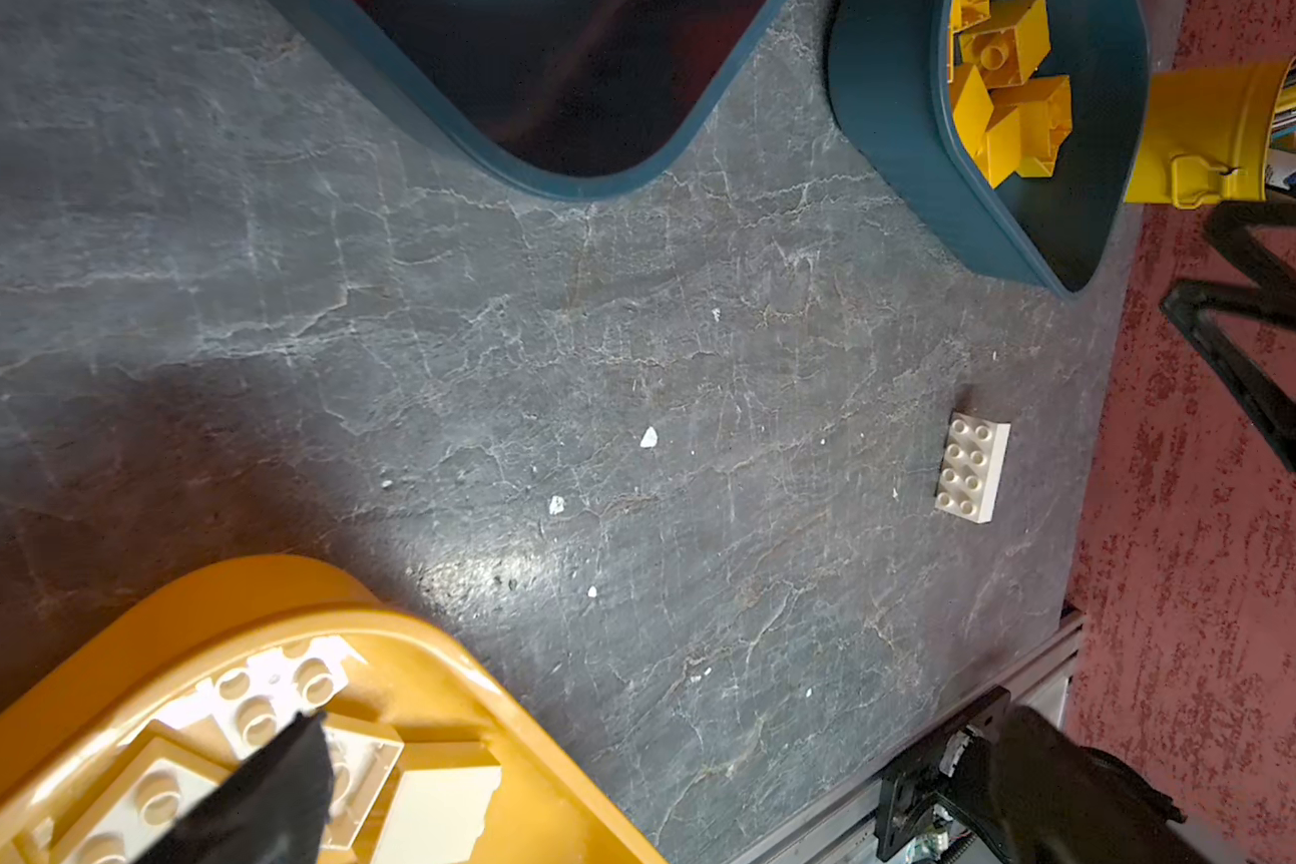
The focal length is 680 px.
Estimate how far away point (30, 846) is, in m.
0.164
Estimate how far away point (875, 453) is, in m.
0.405
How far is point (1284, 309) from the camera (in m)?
0.247
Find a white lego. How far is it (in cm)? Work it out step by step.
Pixel: (974, 440)
Edges: (961, 516), (981, 420)
Size in the image = √((981 - 961)² + (516 - 420)²) = 98 px
Physical size ≈ 6.2 cm
Depth = focal length · physical size / size in the image = 680 · 6.2 / 98 = 43.0 cm
